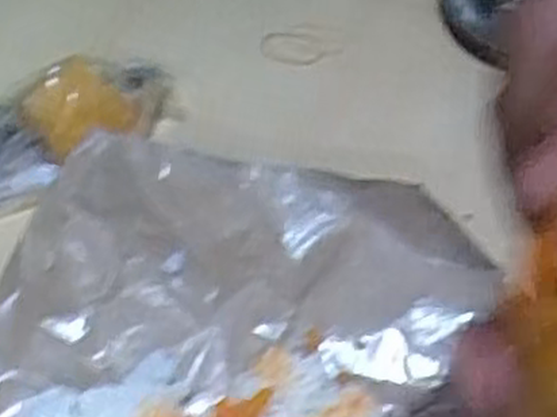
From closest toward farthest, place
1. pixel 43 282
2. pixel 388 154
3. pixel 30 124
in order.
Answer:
pixel 43 282 < pixel 30 124 < pixel 388 154

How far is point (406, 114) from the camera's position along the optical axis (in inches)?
20.11

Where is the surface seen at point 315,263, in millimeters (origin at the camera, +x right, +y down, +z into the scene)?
(17, 26, 407)

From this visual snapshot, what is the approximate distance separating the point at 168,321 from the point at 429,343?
4.65 inches

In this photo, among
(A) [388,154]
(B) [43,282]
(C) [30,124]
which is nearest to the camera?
(B) [43,282]

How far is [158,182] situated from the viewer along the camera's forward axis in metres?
0.391

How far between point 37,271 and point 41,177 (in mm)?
69

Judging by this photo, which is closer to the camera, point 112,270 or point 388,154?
point 112,270

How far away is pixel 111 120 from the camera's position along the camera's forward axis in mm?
464

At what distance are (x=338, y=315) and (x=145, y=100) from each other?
6.57 inches

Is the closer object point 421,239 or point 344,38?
point 421,239

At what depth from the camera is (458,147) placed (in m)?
0.493

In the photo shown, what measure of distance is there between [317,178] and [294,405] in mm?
103

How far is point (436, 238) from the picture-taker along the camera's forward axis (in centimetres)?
40.4

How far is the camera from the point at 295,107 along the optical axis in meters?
0.509

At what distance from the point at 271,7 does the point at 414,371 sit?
30.3 cm

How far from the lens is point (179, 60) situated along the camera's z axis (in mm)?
533

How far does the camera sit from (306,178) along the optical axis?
1.332ft

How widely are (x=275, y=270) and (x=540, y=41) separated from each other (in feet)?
0.698

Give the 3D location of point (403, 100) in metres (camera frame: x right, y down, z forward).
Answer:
(0.074, -0.064, 0.515)

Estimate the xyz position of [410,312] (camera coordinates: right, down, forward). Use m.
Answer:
(0.060, 0.048, 0.403)

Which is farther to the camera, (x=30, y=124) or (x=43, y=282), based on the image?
(x=30, y=124)

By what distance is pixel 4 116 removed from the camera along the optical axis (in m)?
0.439
